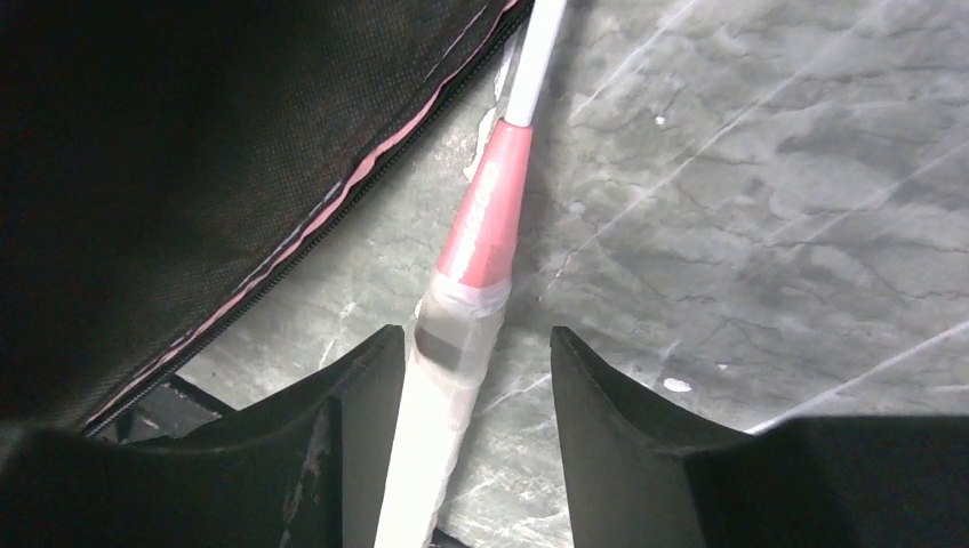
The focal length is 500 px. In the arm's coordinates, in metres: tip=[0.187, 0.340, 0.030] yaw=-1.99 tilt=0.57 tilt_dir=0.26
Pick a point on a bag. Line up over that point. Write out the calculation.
Bag: pixel (321, 82)
Going straight down, the gripper lands at: (474, 333)
Gap right in the image: about -0.049 m
Gap up in the image: about 0.069 m
Image right, in the arm's axes = (cos(yaw), sin(yaw)) = (cos(-1.99), sin(-1.99)) = (-0.407, -0.913)
Image up, in the arm's axes = (-sin(yaw), cos(yaw)) = (0.913, -0.407)
Move = gap right * image right + gap up * image up = -0.049 * (-0.407, -0.913) + 0.069 * (0.913, -0.407) = (0.083, 0.017) m
Target = tip + move = (0.187, 0.340) + (0.083, 0.017) = (0.270, 0.357) m
Distance to move = sqrt(0.083^2 + 0.017^2) = 0.085 m
Lined up already (within 0.02 m)? 0.085 >= 0.02, so no
